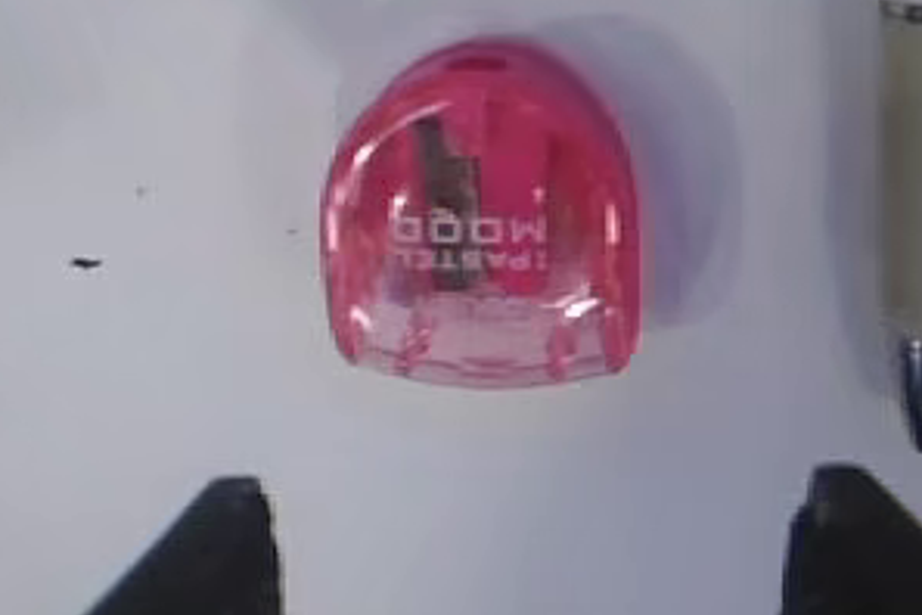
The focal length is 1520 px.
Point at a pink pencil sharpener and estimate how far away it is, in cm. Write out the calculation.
Location: (479, 194)
Opposite edges: (472, 41), (486, 386)
Size in pixels = sqrt((486 - 472)**2 + (386 - 41)**2) = 345 px
Real size ~ 4.1 cm
Depth = focal length * real size / size in pixels = 1520 * 4.1 / 345 = 18.1 cm
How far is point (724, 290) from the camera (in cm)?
19.1
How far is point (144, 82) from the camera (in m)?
0.193
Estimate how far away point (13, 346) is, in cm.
20.8
